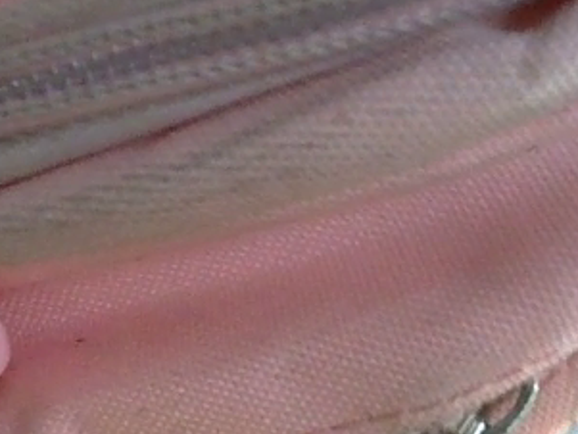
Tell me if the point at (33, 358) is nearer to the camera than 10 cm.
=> Yes.
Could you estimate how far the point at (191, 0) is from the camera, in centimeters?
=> 7.0 cm.
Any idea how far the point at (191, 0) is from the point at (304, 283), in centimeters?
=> 3.0 cm.
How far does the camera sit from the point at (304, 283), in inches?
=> 3.2 in.
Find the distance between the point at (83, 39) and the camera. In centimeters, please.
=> 7.2 cm.
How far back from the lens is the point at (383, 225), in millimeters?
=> 80 mm.
